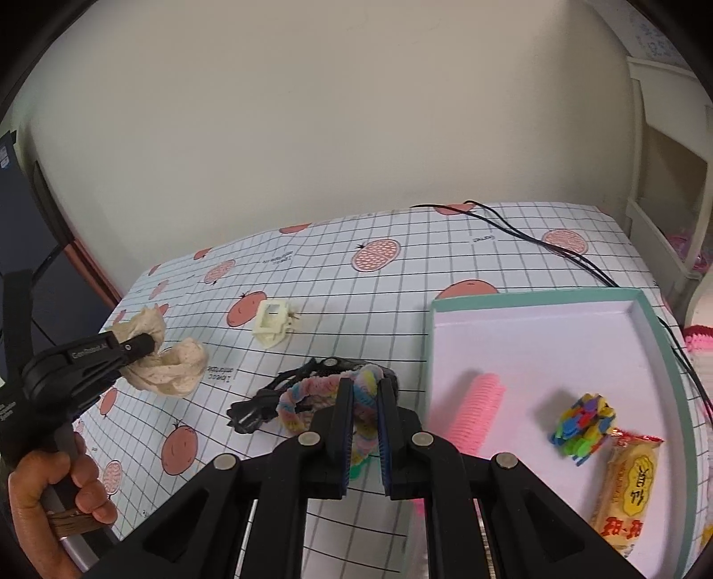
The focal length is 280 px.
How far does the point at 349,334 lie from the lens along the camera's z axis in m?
0.274

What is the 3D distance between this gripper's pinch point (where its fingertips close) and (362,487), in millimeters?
97

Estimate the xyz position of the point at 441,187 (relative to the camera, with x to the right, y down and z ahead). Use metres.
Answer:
(0.134, -0.212, 0.409)

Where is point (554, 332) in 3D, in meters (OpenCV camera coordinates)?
(0.169, 0.016, 0.198)

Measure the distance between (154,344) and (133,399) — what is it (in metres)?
0.229

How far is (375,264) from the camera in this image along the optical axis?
0.338m

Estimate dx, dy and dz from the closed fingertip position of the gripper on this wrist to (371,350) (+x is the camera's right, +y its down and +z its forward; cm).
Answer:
(0.9, -0.3, 12.3)

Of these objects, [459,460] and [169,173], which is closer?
[459,460]

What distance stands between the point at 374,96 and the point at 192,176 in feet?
1.442

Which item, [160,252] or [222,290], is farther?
[160,252]

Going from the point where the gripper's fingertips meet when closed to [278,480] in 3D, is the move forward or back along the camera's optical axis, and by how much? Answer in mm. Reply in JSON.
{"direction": "back", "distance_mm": 70}

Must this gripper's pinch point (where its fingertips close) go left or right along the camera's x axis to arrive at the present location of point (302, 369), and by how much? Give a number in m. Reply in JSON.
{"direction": "left", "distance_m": 0.052}

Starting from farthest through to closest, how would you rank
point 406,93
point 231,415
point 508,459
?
point 406,93 > point 231,415 > point 508,459

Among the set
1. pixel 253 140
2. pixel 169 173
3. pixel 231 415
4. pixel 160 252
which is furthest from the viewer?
pixel 160 252

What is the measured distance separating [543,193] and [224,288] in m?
0.565

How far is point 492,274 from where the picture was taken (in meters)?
0.271

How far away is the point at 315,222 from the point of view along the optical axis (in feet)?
1.553

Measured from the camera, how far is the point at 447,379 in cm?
20.8

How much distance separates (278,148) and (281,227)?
174 millimetres

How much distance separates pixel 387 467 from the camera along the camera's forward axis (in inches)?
2.84

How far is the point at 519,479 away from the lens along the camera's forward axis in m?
0.055

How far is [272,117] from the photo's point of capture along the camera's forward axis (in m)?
0.370

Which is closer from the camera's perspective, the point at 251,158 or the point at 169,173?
the point at 251,158

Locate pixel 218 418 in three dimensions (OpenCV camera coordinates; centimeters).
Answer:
(-15.0, 11.0, 24.6)

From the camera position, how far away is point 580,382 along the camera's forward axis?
0.531 feet

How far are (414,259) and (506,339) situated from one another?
0.510 ft

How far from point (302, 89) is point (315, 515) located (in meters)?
0.541
